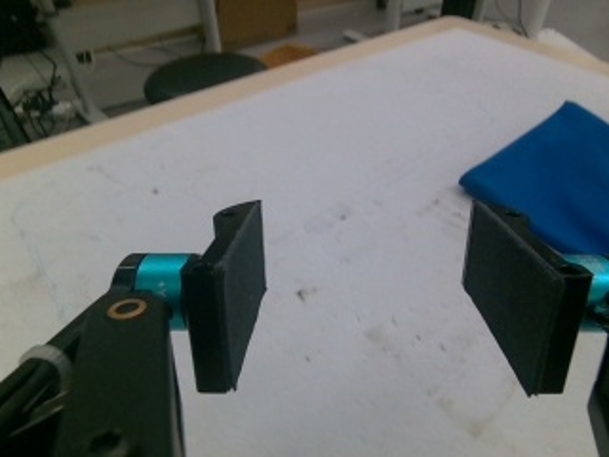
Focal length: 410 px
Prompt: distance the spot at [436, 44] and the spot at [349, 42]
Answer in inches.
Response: Estimated: 75.8 inches.

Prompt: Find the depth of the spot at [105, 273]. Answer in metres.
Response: Approximately 0.275 metres.

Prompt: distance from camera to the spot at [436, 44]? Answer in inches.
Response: It's about 22.5 inches away.

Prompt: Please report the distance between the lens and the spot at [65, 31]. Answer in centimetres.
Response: Looks like 147.0 centimetres.

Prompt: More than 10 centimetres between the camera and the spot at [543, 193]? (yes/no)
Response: Yes.

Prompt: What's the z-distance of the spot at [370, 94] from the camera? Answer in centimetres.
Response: It's 45.8 centimetres away.

